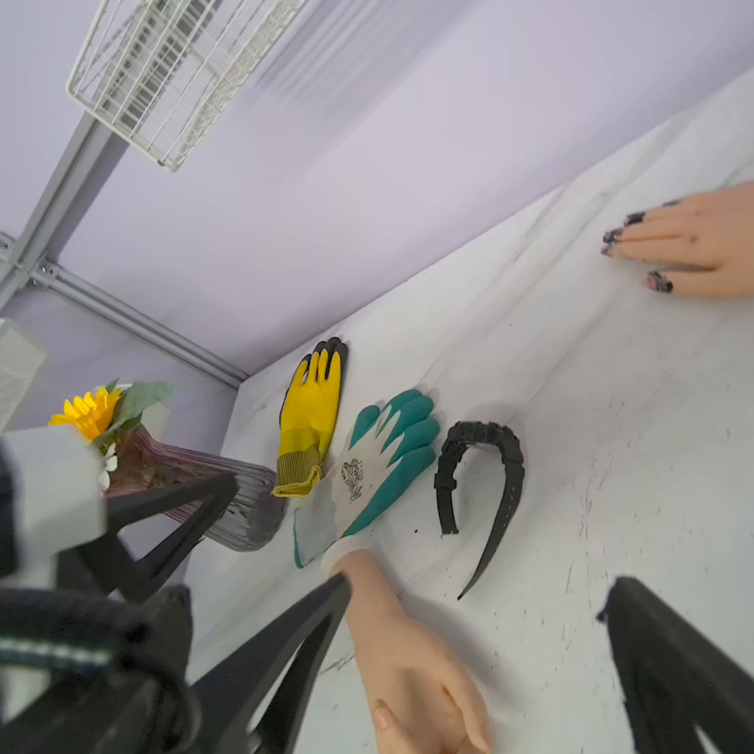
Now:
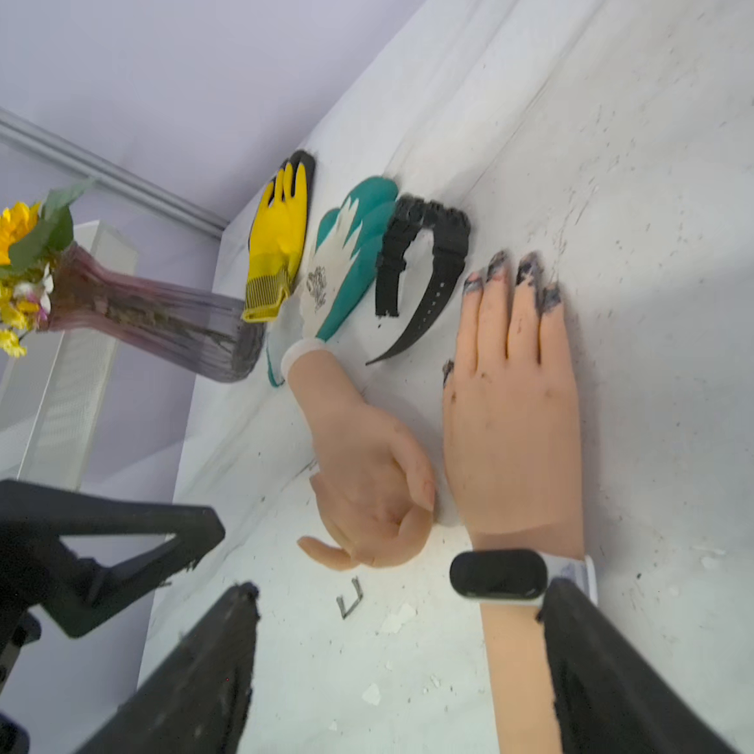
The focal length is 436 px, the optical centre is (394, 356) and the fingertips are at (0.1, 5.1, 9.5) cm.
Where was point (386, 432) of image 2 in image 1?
[439, 660]
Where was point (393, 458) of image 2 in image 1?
[446, 690]
